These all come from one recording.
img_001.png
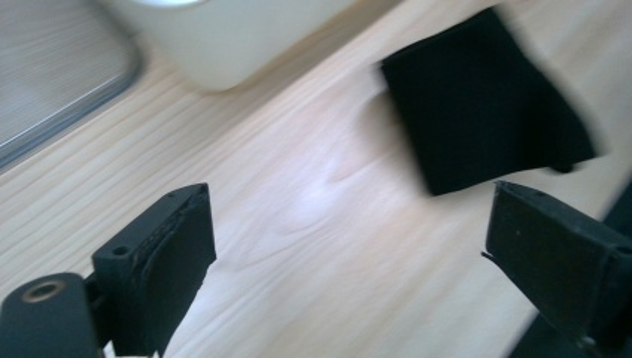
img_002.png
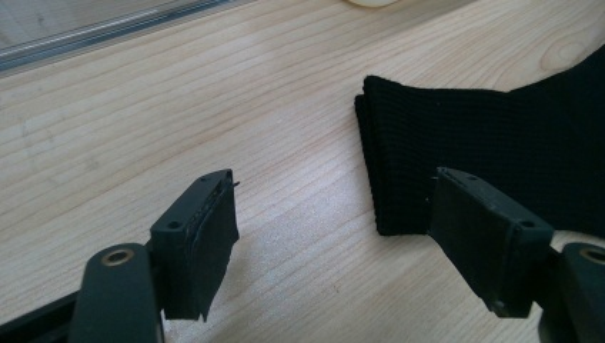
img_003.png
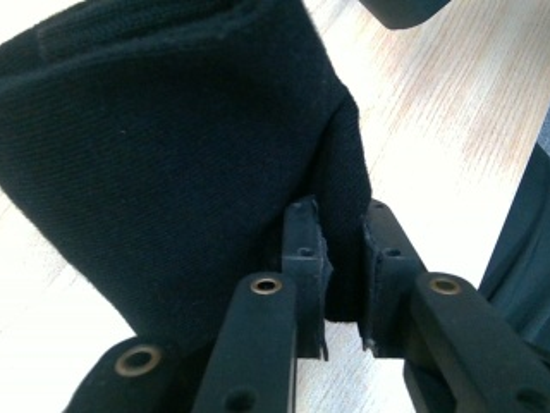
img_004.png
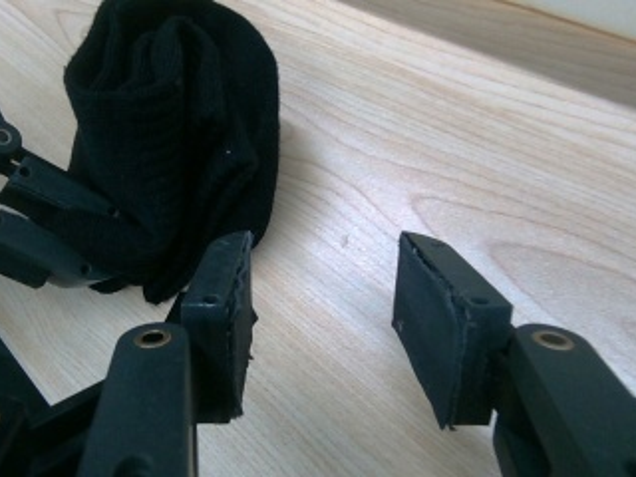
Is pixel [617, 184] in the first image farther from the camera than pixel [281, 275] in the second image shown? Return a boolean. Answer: True
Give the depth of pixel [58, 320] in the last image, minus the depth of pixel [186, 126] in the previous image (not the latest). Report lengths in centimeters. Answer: 9.1
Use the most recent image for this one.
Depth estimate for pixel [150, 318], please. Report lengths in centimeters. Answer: 15.2
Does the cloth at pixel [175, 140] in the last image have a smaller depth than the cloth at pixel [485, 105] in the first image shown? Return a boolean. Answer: True
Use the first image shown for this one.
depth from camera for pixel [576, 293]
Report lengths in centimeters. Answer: 6.6
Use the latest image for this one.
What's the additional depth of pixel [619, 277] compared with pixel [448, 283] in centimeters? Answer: 4.9
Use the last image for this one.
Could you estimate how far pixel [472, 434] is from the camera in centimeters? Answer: 12.1
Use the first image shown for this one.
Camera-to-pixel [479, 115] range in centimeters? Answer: 17.1
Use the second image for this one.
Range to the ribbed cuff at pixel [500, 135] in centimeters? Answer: 15.1
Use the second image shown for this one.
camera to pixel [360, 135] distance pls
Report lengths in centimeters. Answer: 15.5
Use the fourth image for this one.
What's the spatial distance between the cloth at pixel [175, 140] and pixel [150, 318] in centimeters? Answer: 6.7
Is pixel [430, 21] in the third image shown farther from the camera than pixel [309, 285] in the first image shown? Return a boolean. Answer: False
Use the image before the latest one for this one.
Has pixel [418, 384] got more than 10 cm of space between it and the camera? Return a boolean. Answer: False
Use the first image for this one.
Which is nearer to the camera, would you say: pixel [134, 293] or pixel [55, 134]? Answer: pixel [134, 293]
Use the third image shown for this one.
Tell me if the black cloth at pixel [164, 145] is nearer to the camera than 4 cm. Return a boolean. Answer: False
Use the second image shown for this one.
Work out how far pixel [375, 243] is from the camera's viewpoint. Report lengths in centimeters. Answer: 13.1
